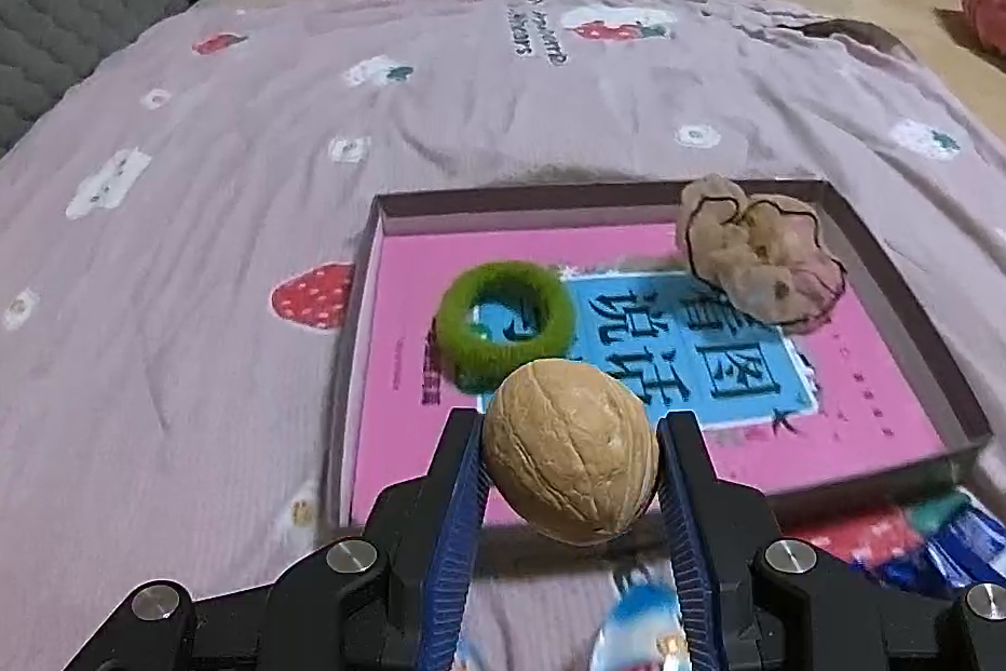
Is the walnut at (571, 465) more than 50 millimetres wide, edge to edge? nope
Quick check: how far is the shallow grey tray at (918, 326) from the beige scrunchie at (763, 252) in millimeters? Digits only. 101
What's the spatial distance between the walnut at (571, 465) and the blue snack packet at (968, 554) in millimeters? Digits only. 227
Which is farther out, the shallow grey tray at (918, 326) or the blue snack packet at (968, 554)? shallow grey tray
